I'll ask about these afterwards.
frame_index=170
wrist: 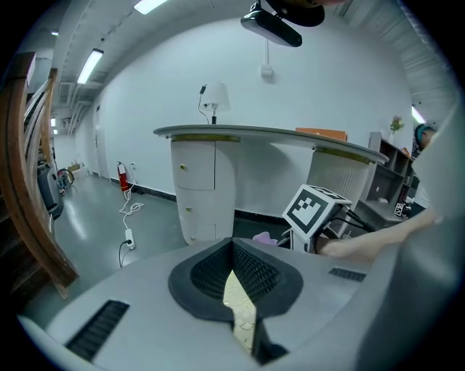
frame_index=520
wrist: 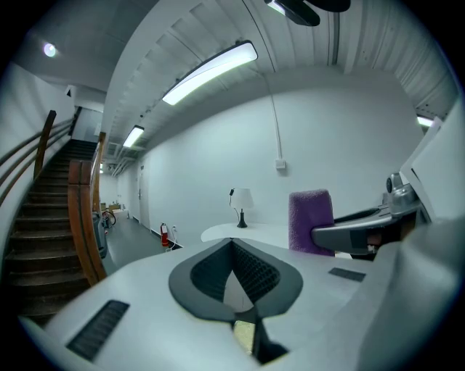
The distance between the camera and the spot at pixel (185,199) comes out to 1567 mm.
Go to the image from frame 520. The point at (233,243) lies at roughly 98 mm from the camera.
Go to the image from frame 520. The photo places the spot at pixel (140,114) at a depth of 1473 mm.
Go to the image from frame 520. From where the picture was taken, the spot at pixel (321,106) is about 734 mm away.
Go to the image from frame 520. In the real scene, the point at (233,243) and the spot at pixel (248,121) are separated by 1269 mm, point to point.
